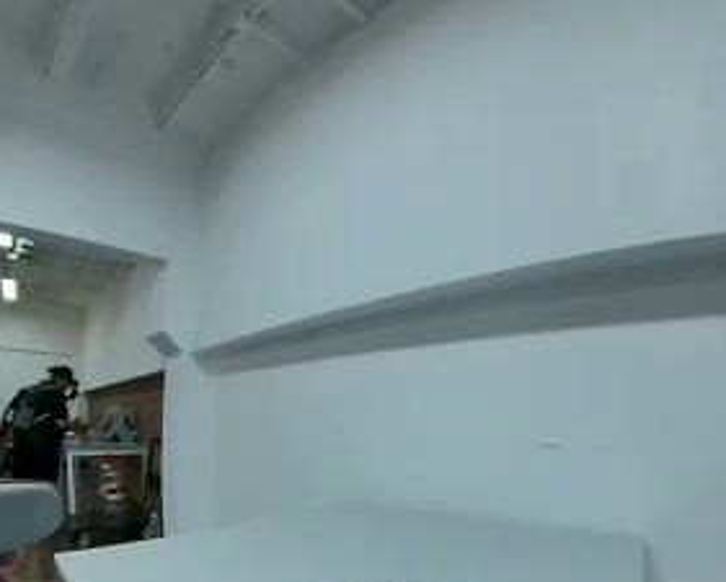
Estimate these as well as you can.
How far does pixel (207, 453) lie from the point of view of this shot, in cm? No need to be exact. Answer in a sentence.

Pixel (207, 453) lies at roughly 232 cm from the camera.

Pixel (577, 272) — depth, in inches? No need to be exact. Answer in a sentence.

Relative to the camera, pixel (577, 272) sits at a depth of 38 in.

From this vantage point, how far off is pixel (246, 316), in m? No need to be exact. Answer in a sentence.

The distance between the lens and pixel (246, 316) is 1.96 m.

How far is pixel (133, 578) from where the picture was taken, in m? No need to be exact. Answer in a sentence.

Pixel (133, 578) sits 0.51 m from the camera.

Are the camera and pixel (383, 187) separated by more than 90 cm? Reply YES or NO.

YES.

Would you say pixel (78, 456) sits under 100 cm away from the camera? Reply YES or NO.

NO.

